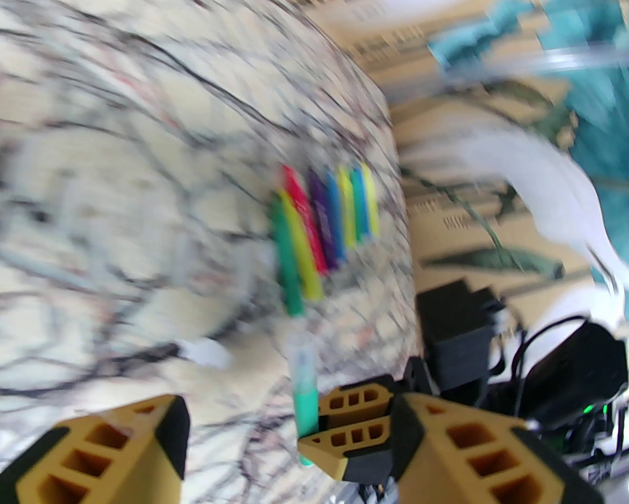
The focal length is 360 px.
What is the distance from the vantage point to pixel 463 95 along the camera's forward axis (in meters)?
0.748

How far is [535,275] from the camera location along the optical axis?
68.8 centimetres

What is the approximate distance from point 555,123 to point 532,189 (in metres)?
0.179

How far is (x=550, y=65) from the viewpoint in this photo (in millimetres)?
612

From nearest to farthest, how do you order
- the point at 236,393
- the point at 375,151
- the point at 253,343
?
1. the point at 236,393
2. the point at 253,343
3. the point at 375,151

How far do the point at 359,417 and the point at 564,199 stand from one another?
0.732 meters

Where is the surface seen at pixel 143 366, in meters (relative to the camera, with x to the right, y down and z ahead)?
(-0.106, 0.073, 0.195)

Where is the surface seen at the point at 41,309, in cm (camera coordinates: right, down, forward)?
(-14.2, 3.2, 14.1)

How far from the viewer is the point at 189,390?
22.5cm

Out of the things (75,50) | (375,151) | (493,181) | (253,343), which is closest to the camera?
(75,50)

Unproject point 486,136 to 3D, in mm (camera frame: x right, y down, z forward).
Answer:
(412, -265, 730)

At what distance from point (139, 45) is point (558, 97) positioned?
34.17 inches

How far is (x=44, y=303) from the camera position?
0.471ft

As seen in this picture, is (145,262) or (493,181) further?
(493,181)

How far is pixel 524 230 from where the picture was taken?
69.9cm

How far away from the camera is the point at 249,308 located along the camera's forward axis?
0.962ft

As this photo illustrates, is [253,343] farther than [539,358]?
No

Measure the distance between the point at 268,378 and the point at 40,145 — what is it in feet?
0.847

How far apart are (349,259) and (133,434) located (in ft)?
1.386

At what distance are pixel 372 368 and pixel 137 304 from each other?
1.313ft

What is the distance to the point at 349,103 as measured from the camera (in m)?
0.565

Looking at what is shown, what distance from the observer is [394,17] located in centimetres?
52.8

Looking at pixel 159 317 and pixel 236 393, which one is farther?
pixel 236 393
